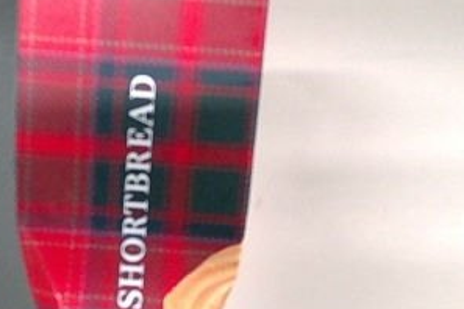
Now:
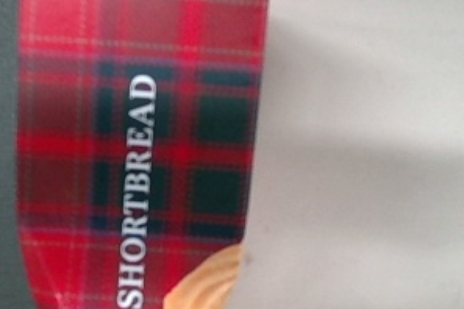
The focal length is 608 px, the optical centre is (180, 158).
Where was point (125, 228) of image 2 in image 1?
moved
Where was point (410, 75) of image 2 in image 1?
[343, 83]
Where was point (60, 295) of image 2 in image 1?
moved
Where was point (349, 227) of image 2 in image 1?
[316, 175]
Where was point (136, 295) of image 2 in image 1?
moved
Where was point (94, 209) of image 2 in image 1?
moved
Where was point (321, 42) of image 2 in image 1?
[289, 68]
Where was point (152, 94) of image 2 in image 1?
moved
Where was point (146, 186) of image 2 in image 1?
moved
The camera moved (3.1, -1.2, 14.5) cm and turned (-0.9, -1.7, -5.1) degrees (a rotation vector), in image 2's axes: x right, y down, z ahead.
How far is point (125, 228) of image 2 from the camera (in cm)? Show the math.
In image 1: it moved, so can't triangulate
Depth by eye ≈ 10.2 cm
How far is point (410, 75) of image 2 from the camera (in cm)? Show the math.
In image 1: (343, 83)
Lens distortion: small
Corrected for the turn = (343, 83) rotated by (0.9, 1.7, 5.1) degrees = (369, 88)
Parallax in x = 369 − 410 = -41 px
Pixels from centre = 369 − 180 = 189 px
Depth = (focal length × move right − pixels from centre × move ahead) ÷ parallax = (608 × 3.1 − 189 × 14.5) ÷ (-41) = (1884.8 − 2740.5) ÷ (-41) = -855.7 ÷ (-41) = 20.9 cm
